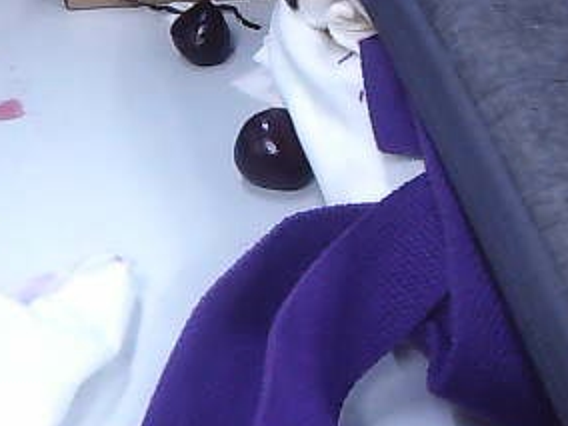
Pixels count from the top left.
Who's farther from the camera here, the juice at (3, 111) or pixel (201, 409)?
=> My answer is the juice at (3, 111).
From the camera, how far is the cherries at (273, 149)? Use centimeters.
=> The camera is 33.1 centimeters from the cherries at (273, 149).
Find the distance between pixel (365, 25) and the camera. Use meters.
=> Looks like 0.306 meters.
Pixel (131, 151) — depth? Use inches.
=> Pixel (131, 151) sits about 14.3 inches away.
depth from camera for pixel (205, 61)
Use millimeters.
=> 412 millimeters, roughly.
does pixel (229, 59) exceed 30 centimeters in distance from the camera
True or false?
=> true
